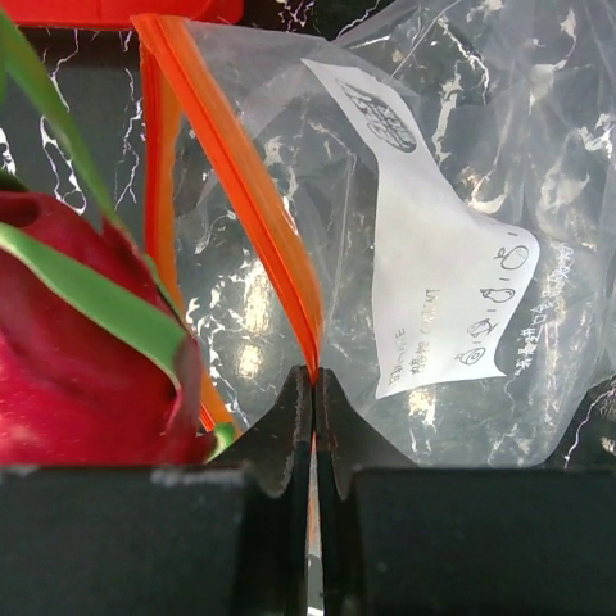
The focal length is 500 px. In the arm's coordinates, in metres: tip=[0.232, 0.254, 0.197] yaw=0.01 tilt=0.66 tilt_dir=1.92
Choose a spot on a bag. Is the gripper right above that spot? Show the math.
Bag: pixel (452, 150)
Going straight down, the gripper lands at: (389, 271)
Error right in the image ≈ 0.035 m
Error up in the image ≈ 0.074 m
Image right, in the arm's axes = (cos(yaw), sin(yaw)) = (cos(0.01), sin(0.01)) = (1.000, 0.010)
Image up, in the arm's axes = (-sin(yaw), cos(yaw)) = (-0.010, 1.000)
Move = error right · image right + error up · image up = 0.035 · (1.000, 0.010) + 0.074 · (-0.010, 1.000) = (0.034, 0.074) m
New position = tip + move = (0.232, 0.254) + (0.034, 0.074) = (0.266, 0.328) m
Distance to move = √(0.034² + 0.074²) = 0.081 m
Lined up (within 0.02 m)? 0.081 ≥ 0.02, so no
